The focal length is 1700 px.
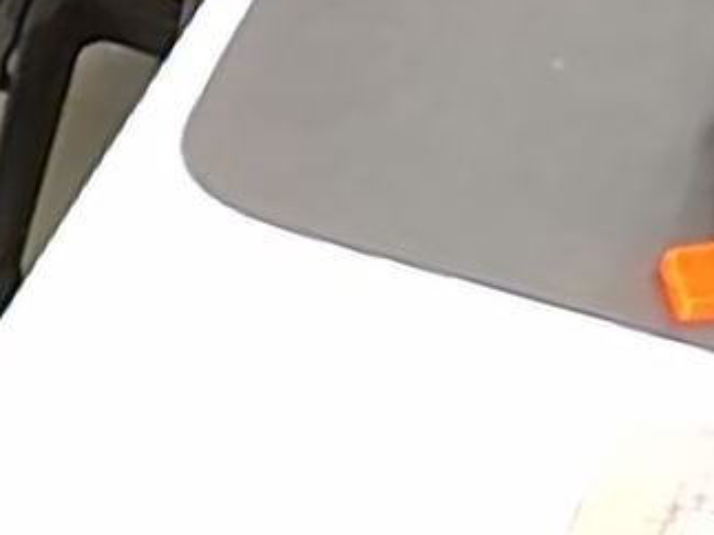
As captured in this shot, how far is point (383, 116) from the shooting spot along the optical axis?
542 millimetres

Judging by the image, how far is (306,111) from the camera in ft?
1.782

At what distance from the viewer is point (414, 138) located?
53.8cm

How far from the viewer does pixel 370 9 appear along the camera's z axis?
0.567m

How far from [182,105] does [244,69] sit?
2.4 centimetres

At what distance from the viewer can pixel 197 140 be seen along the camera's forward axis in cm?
53.5

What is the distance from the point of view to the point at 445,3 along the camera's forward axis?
56.8cm

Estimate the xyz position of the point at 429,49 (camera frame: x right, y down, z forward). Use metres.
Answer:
(0.024, -0.072, 0.558)

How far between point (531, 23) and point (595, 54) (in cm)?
2.4

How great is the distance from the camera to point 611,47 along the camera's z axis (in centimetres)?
56.2

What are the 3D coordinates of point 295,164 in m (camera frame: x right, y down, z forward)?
(-0.019, -0.032, 0.529)

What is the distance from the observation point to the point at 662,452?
0.392 meters

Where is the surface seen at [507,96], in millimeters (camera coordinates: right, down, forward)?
(49, -56, 549)

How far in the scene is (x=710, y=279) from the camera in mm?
499
